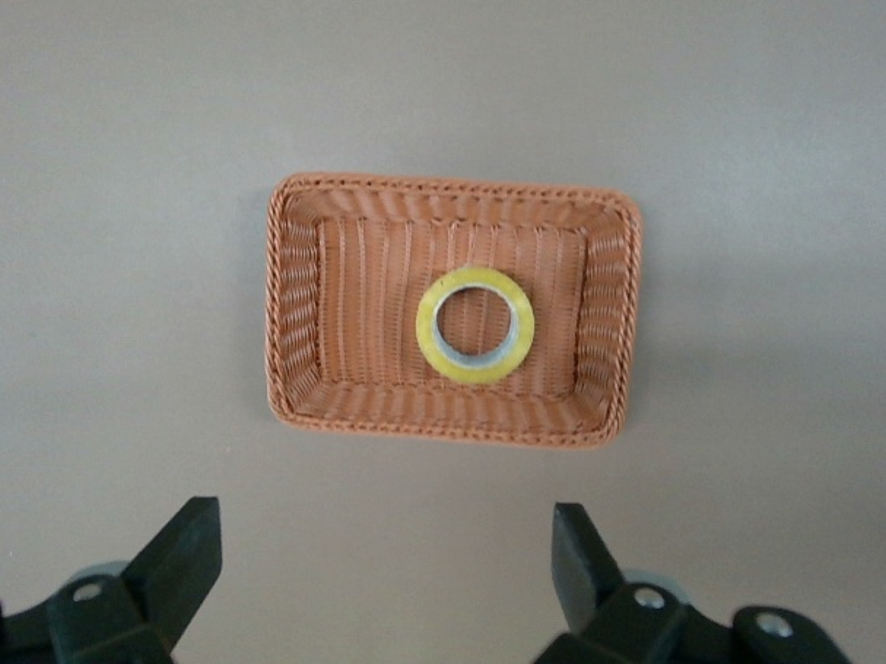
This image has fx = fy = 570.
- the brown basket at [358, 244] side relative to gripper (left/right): left
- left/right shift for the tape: 0.069 m right
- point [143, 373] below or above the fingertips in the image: above
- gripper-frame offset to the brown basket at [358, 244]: 0.058 m left, then 0.103 m up, then 0.430 m forward
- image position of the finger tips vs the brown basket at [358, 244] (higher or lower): lower
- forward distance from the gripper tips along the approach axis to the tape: 0.378 m
